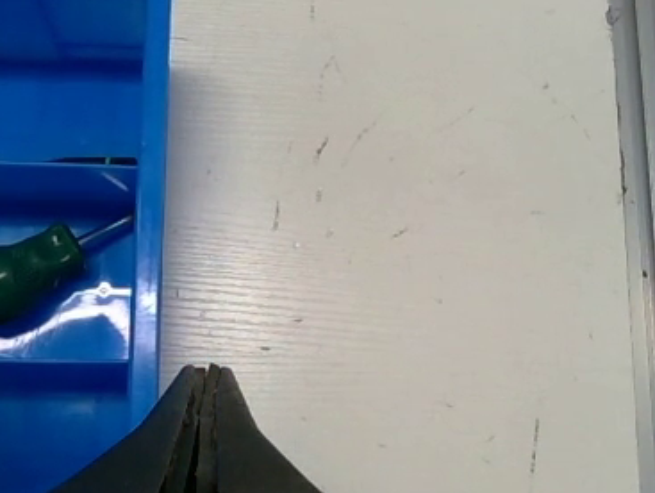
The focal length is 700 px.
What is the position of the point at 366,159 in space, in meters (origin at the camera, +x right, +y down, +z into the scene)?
(0.020, -0.045, 0.378)

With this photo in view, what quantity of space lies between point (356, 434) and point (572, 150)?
194 mm

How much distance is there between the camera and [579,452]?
358 millimetres

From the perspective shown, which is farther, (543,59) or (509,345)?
(543,59)

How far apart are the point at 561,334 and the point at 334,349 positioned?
118 mm

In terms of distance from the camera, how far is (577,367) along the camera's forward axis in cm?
37.0

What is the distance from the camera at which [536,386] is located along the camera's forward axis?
0.36 metres

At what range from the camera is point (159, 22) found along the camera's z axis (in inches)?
11.29

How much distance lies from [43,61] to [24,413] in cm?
17.9

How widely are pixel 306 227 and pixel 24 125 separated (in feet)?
0.50

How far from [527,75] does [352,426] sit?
0.706 feet

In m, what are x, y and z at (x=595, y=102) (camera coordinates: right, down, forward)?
(0.145, -0.078, 0.411)

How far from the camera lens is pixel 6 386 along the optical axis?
310mm

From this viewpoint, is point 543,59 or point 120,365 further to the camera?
point 543,59

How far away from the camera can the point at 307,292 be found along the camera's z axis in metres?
0.35

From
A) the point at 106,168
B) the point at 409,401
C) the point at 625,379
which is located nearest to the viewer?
the point at 106,168

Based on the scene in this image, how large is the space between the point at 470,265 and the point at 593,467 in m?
0.12

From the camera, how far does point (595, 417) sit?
365 millimetres

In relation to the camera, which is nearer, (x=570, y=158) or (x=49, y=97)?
(x=49, y=97)

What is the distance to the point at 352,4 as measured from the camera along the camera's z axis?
0.40 metres

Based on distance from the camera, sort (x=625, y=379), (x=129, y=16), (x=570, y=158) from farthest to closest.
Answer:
(x=570, y=158), (x=625, y=379), (x=129, y=16)

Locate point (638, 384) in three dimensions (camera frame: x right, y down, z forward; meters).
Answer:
(0.158, 0.072, 0.375)

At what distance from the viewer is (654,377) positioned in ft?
1.25
